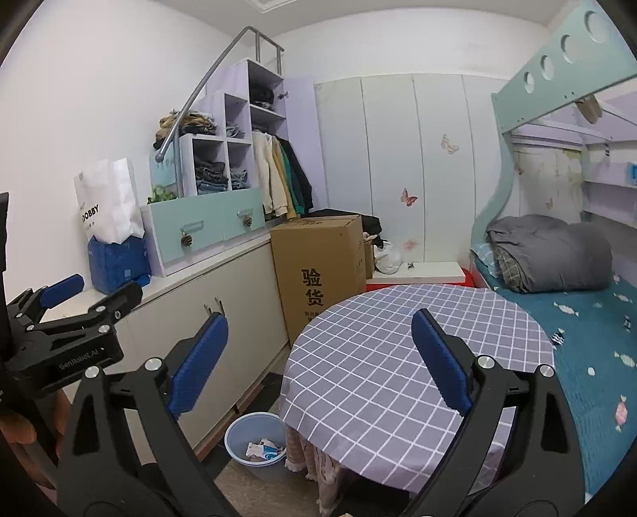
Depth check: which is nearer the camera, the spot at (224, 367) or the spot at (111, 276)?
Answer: the spot at (111, 276)
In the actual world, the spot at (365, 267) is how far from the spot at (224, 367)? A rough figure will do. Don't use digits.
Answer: ninety-nine centimetres
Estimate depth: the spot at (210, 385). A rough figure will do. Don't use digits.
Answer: eighty-seven centimetres
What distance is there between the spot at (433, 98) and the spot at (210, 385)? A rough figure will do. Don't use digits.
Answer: two hundred twenty-one centimetres
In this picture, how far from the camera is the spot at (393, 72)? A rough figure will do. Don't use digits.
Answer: one hundred forty-seven centimetres
